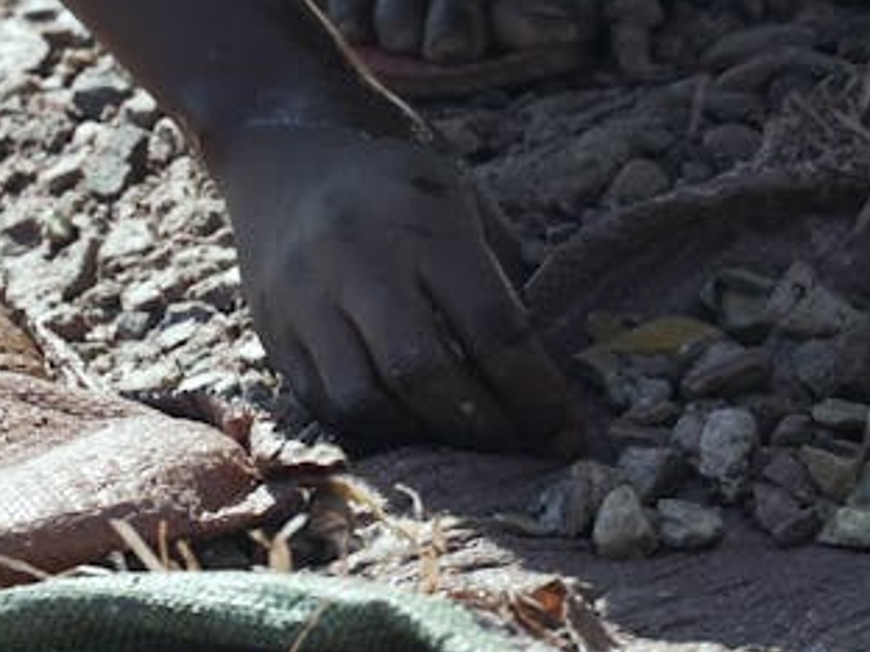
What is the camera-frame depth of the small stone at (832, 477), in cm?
243.0
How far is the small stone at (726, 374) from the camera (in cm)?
255.7
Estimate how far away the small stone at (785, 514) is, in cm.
237.9
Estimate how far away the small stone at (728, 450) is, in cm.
245.5
